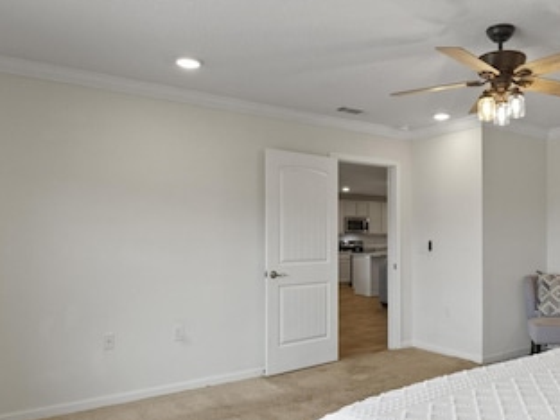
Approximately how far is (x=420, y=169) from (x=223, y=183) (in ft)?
6.89

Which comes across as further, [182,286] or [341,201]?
[341,201]

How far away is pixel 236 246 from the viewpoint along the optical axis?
14.4 feet

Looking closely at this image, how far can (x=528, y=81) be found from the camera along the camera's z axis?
96.1 inches

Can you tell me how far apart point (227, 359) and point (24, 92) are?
95.0 inches

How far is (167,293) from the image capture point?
411cm

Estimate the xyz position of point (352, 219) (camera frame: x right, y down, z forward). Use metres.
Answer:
(1.77, 0.24, 11.76)

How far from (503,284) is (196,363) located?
9.37ft

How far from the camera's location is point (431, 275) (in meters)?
4.98

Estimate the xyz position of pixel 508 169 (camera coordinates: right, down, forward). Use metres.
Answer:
(2.27, -0.40, 4.65)

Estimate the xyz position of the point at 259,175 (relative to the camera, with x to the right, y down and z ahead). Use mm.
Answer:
(-138, -299, 4514)

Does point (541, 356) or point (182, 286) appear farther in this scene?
point (182, 286)

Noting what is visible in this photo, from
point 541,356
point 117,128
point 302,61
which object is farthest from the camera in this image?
point 117,128

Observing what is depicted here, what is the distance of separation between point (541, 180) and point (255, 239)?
301 centimetres

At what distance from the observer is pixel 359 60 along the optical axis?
3229 mm

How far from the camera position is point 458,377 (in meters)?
1.86

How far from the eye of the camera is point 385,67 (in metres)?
3.32

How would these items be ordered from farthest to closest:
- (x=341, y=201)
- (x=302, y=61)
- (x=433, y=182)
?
(x=341, y=201), (x=433, y=182), (x=302, y=61)

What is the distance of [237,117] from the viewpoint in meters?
4.45

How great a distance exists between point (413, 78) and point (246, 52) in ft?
3.79

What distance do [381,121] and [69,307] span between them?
120 inches

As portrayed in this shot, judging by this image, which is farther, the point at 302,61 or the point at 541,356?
the point at 302,61

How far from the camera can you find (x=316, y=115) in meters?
4.73
